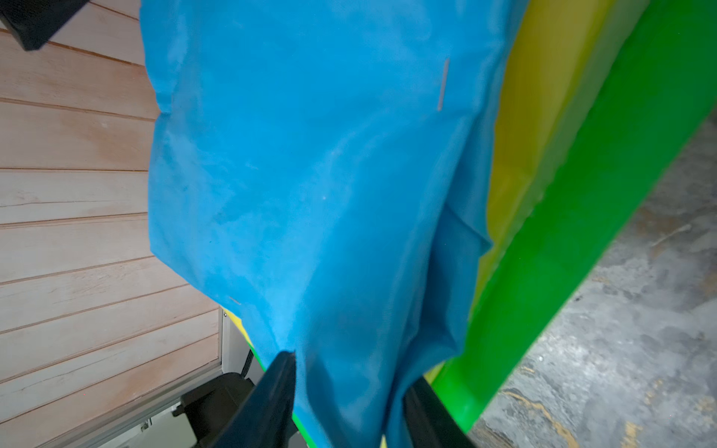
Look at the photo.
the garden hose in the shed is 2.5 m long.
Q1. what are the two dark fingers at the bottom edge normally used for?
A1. grabbing and holding things

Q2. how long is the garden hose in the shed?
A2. the garden hose is 2.5 m long.

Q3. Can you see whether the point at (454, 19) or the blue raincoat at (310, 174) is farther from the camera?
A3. The blue raincoat at (310, 174)

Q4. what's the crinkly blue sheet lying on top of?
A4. it's lying over something yellow and green.

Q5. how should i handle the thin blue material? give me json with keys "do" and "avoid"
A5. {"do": "take a loose fold and lift it slowly", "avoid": "yanking it or snagging it on sharp edges"}

